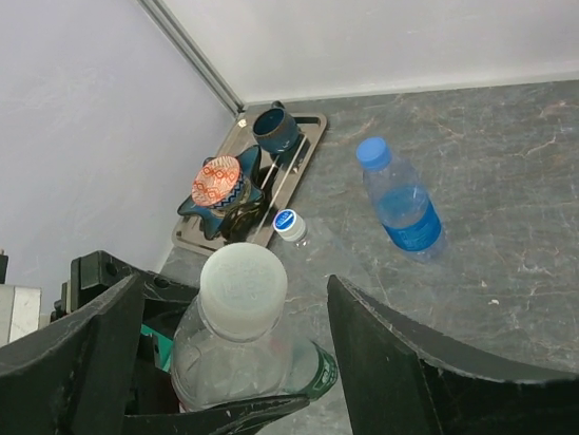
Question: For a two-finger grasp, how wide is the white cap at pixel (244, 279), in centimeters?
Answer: 3.2 centimeters

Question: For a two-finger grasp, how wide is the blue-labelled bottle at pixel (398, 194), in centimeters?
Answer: 6.0 centimeters

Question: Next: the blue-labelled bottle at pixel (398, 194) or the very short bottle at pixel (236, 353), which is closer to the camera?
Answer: the very short bottle

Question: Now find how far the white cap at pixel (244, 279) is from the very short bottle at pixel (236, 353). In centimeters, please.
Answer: 5.0 centimeters

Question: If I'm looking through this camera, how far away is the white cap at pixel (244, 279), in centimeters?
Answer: 15.6 centimeters

